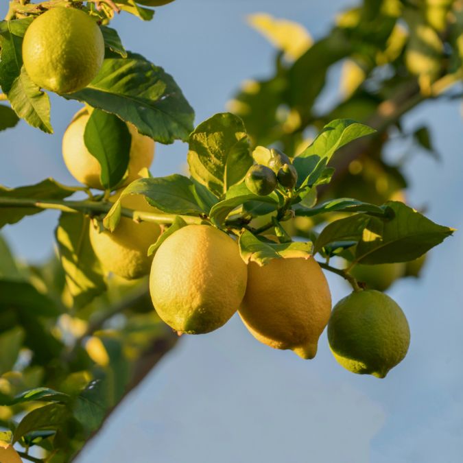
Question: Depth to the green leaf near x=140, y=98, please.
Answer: 85.3 cm.

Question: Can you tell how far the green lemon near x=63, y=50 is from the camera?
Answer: 73.1 cm.

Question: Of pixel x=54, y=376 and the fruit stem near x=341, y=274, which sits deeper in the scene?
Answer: Pixel x=54, y=376.

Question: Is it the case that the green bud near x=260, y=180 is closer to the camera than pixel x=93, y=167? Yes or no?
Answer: Yes.

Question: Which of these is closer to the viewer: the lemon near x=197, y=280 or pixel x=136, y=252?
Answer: The lemon near x=197, y=280.

